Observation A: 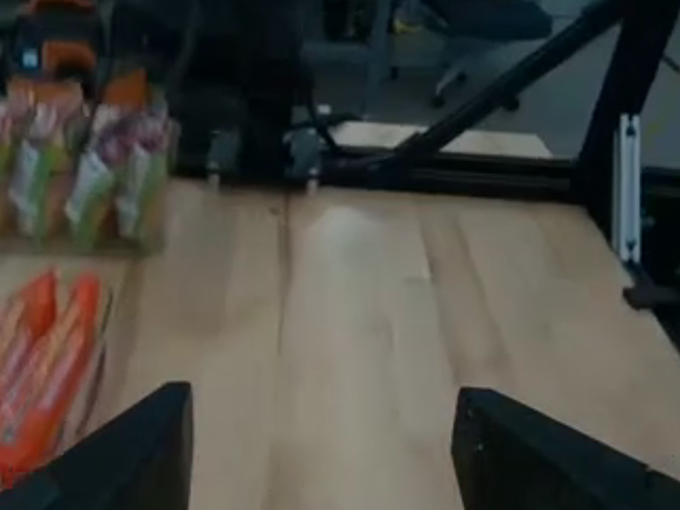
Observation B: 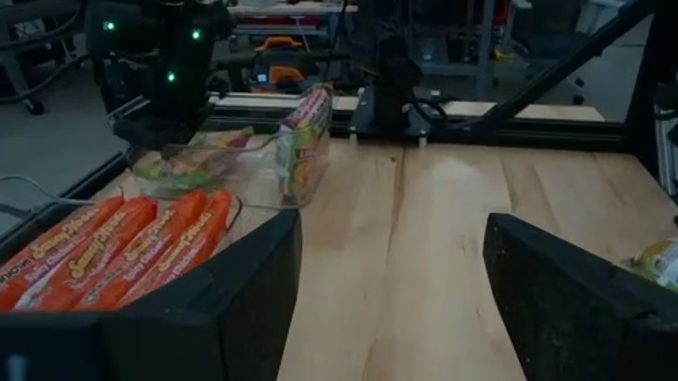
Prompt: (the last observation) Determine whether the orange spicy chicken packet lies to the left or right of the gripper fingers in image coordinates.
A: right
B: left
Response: B

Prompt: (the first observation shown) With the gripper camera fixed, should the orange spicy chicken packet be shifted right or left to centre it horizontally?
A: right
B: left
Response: A

